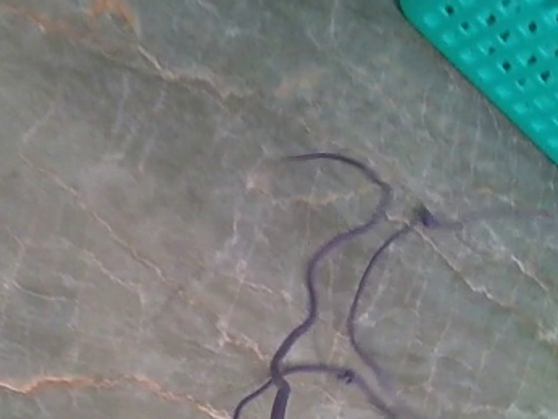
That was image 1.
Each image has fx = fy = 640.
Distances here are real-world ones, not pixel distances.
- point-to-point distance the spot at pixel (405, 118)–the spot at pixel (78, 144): 13 centimetres
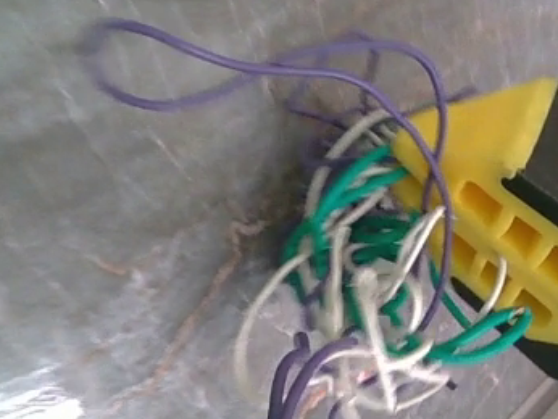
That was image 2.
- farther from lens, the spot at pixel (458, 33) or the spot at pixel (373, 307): the spot at pixel (458, 33)
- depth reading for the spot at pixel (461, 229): 16 centimetres
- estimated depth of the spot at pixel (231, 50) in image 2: 17 centimetres
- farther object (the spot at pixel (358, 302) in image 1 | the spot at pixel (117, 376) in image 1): the spot at pixel (358, 302) in image 1
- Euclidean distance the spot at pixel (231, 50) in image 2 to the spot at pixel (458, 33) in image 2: 13 centimetres
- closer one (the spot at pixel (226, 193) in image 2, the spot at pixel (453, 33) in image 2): the spot at pixel (226, 193) in image 2
